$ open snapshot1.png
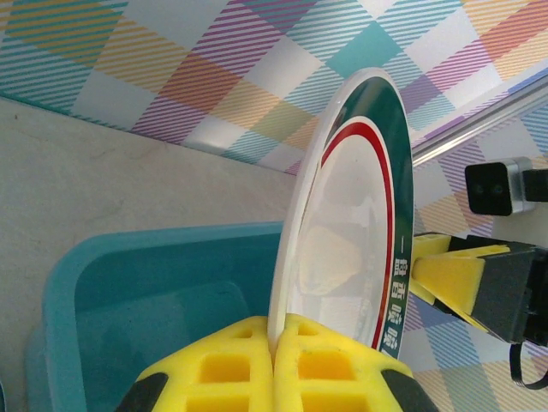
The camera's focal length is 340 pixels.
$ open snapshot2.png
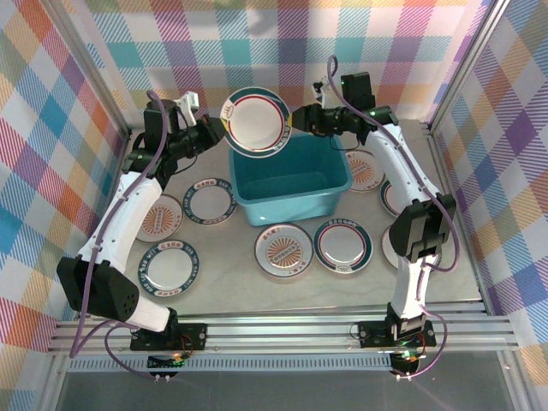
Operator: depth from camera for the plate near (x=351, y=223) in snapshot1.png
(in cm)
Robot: 17.1 cm
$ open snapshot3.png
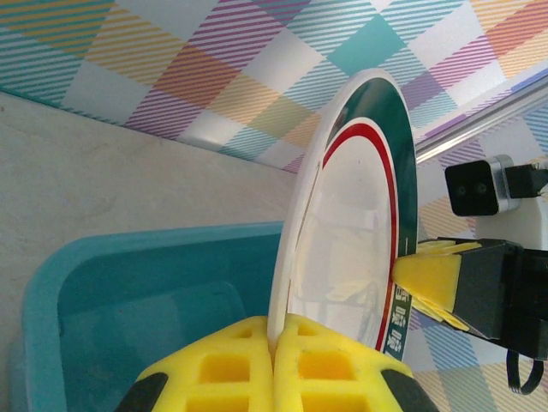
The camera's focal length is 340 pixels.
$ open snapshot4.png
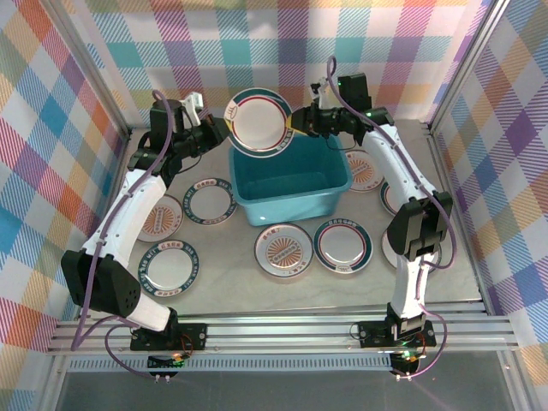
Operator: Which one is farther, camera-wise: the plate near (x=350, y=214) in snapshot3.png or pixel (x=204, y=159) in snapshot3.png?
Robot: Pixel (x=204, y=159) in snapshot3.png
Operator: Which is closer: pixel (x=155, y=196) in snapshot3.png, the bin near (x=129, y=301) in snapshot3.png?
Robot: The bin near (x=129, y=301) in snapshot3.png
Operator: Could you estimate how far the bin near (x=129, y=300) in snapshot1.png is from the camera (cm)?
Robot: 39.4 cm
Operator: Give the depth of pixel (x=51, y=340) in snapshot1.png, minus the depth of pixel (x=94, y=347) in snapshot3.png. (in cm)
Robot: -15.9 cm
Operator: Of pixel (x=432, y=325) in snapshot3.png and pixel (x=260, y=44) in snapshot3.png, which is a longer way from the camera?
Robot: Pixel (x=432, y=325) in snapshot3.png
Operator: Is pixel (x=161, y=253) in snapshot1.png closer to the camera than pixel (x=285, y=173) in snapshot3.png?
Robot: Yes
